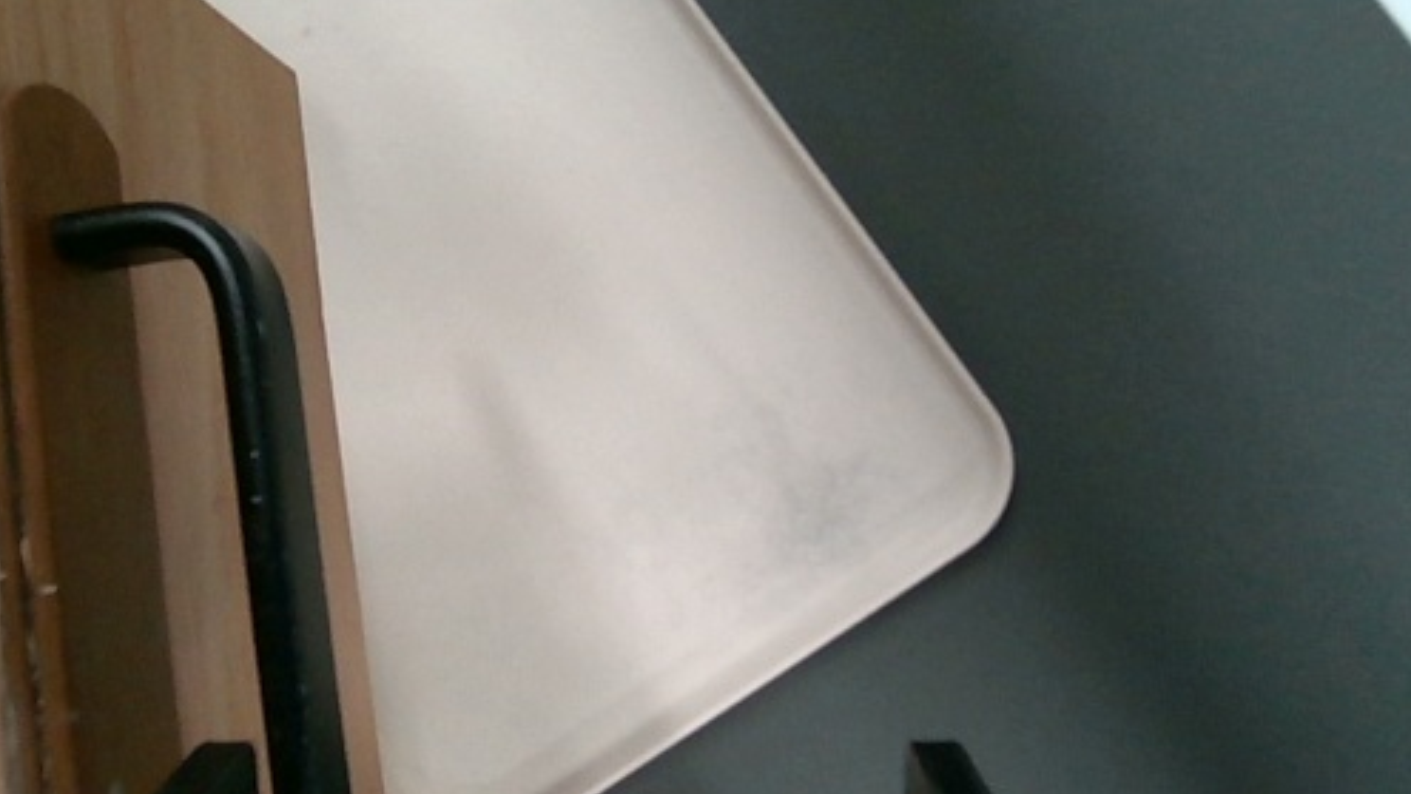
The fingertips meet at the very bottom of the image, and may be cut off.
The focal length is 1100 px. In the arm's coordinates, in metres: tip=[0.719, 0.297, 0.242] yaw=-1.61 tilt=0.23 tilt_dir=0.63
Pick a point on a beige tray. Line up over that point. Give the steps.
Beige tray: at (627, 328)
Where the gripper would land: (719, 564)
Gap right in the image ≈ -0.034 m
Gap up in the image ≈ 0.090 m
Image right, in the arm's axes = (cos(yaw), sin(yaw)) = (cos(-1.61), sin(-1.61)) = (-0.039, -0.999)
Image up, in the arm's axes = (-sin(yaw), cos(yaw)) = (0.999, -0.039)
Move = gap right · image right + gap up · image up = -0.034 · (-0.039, -0.999) + 0.090 · (0.999, -0.039) = (0.091, 0.030) m
Target = tip + move = (0.719, 0.297) + (0.091, 0.030) = (0.810, 0.327) m
Distance to move = √(0.091² + 0.030²) = 0.096 m
Lined up before the move (within 0.02 m)? 0.096 ≥ 0.02, so no
